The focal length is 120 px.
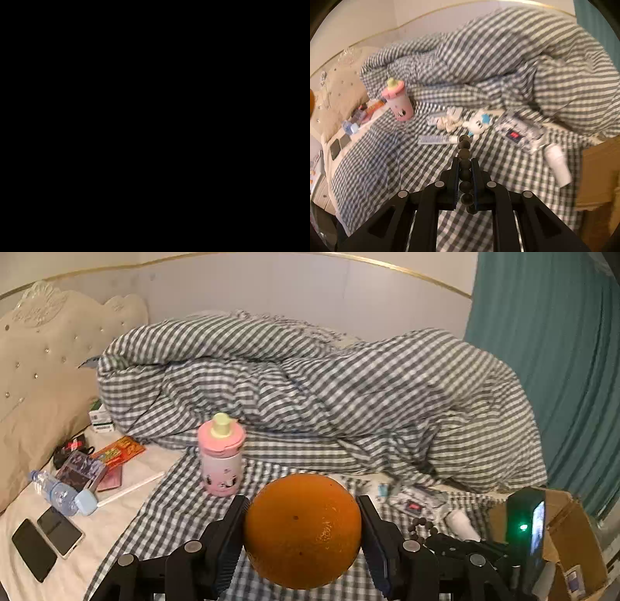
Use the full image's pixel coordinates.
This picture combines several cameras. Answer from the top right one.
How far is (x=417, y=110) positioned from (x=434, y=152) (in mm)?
230

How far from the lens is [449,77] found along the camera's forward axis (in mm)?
338

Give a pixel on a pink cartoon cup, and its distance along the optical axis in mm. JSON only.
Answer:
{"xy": [398, 101], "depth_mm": 347}

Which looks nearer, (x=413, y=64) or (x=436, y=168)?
(x=436, y=168)

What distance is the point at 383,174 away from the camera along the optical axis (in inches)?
9.48

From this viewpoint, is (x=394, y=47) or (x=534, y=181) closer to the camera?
(x=534, y=181)

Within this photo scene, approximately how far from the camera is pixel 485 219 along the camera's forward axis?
166mm

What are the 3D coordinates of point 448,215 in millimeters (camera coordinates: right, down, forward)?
(-32, 157, 177)

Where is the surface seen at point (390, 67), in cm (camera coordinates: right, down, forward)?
(-36.3, -30.1, 43.7)

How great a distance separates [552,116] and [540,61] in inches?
5.85

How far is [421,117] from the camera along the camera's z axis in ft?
1.320

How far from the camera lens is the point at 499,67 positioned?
0.274 m

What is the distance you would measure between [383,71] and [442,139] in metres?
0.498

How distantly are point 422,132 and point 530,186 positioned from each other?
31.9 centimetres

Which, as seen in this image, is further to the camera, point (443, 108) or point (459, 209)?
point (443, 108)

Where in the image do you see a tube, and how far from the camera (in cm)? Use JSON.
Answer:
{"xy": [438, 140], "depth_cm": 30.5}

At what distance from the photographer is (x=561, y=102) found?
0.706 feet

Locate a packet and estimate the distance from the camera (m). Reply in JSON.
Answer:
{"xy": [519, 134], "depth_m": 0.265}

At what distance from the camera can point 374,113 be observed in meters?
0.495

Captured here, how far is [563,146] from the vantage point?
23.2 cm

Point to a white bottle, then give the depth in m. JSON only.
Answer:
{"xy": [559, 165], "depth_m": 0.183}

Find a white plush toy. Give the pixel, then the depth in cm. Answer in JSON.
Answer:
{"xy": [478, 124], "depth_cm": 28.8}
